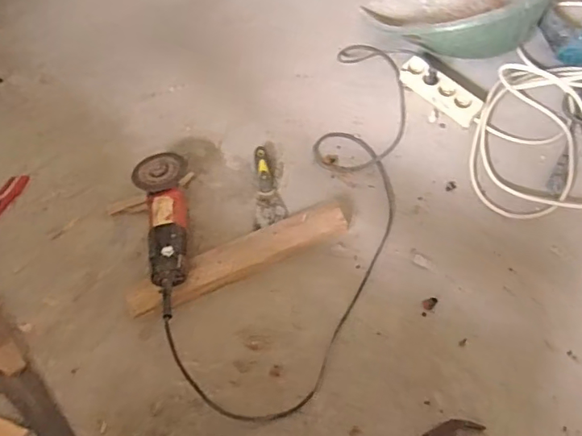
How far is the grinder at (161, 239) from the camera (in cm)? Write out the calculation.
Opposite edges: (144, 158), (169, 304)
True span ≈ 26.4 cm
Span in pixels = √((169 − 144)² + (304 − 158)²) = 148 px
Focal length ≈ 500 px
Depth = focal length × true span ÷ span in pixels = 500 × 26.4 ÷ 148 = 89.2 cm
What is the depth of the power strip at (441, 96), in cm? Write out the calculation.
Opposite edges: (401, 63), (479, 113)
True span ≈ 20.7 cm
Span in pixels = √((479 − 401)² + (113 − 63)²) = 93 px
Depth = focal length × true span ÷ span in pixels = 500 × 20.7 ÷ 93 = 111.3 cm
